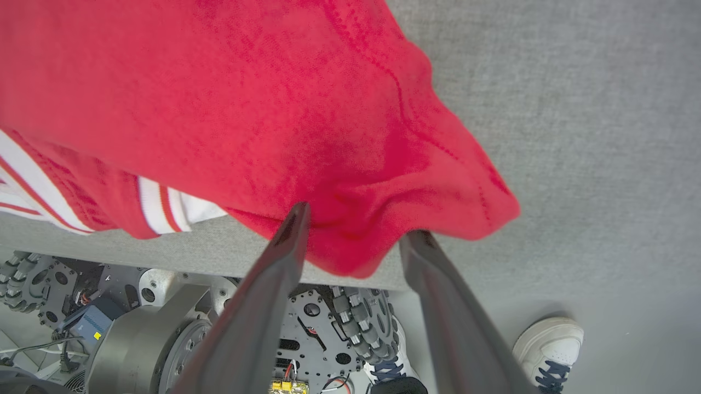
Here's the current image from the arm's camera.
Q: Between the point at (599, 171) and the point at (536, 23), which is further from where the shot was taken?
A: Checking the point at (536, 23) against the point at (599, 171), the farther from the camera turns out to be the point at (599, 171).
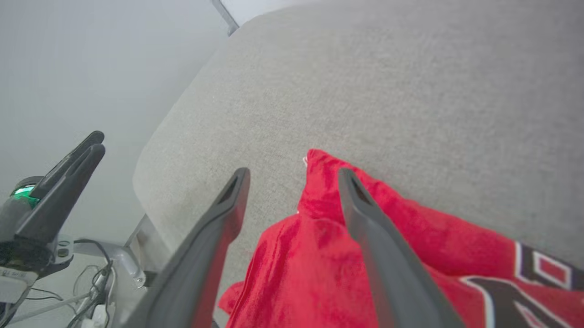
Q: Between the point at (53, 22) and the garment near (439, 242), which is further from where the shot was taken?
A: Checking the garment near (439, 242) against the point at (53, 22), the farther from the camera turns out to be the point at (53, 22).
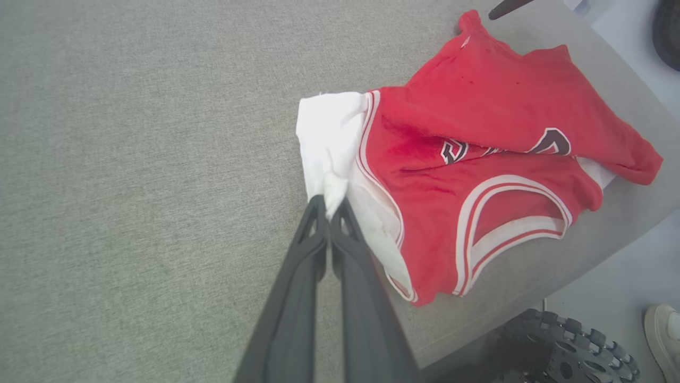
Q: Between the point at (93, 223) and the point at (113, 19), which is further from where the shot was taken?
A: Checking the point at (113, 19) against the point at (93, 223), the farther from the camera turns out to be the point at (113, 19).
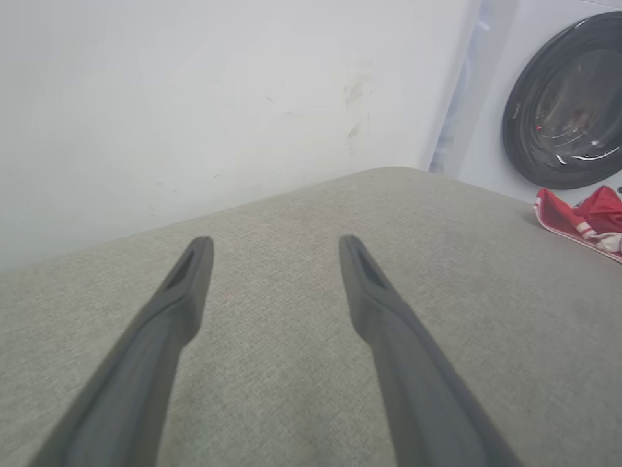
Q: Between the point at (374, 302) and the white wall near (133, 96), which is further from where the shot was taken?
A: Checking the white wall near (133, 96) against the point at (374, 302), the farther from the camera turns out to be the white wall near (133, 96).
